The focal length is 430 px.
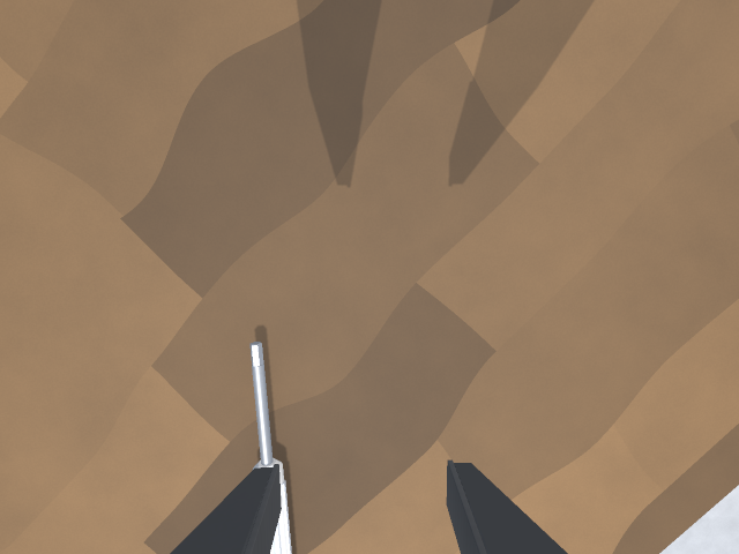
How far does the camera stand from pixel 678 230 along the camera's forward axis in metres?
0.196

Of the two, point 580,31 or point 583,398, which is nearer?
point 580,31

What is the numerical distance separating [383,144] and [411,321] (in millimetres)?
81

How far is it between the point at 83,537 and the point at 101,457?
0.045 m

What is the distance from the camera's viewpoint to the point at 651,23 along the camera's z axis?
0.183 metres

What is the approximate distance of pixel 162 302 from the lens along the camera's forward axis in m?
0.197

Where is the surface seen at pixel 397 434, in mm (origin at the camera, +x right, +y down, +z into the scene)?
(14, 77, 209)

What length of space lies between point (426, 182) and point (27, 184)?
0.175 metres

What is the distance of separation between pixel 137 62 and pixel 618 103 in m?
0.206

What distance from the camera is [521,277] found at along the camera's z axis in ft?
0.651

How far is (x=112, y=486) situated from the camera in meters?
0.211

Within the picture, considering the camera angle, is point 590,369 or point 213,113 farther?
point 590,369

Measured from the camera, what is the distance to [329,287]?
0.197m

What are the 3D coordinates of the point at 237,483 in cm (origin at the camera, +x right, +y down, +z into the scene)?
(-6.5, 10.1, 21.2)

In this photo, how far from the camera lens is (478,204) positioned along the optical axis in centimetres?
19.3

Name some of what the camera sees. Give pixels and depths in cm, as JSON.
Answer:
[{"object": "screwdriver", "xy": [266, 448], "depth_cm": 19.8}]

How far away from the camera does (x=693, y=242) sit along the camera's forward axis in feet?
0.648
